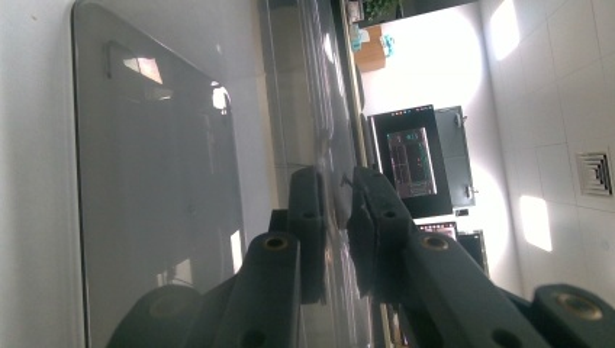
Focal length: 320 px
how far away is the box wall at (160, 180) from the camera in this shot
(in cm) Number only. 19.5
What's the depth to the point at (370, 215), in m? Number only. 0.080
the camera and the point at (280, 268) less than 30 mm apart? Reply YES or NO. NO
